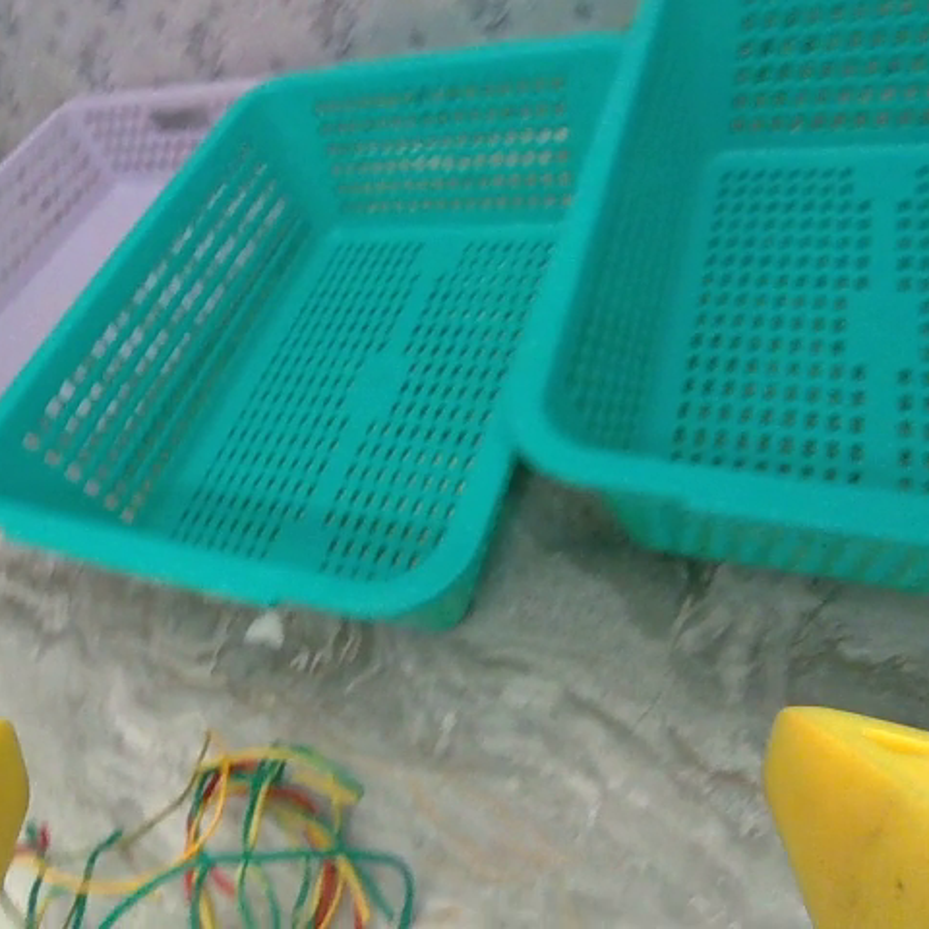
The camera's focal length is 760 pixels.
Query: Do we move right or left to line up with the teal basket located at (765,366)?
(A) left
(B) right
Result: B
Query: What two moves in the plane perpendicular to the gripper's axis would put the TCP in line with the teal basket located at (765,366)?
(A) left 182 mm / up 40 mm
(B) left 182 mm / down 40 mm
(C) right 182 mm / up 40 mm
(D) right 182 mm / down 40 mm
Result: D
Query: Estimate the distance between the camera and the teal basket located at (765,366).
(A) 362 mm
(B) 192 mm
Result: A
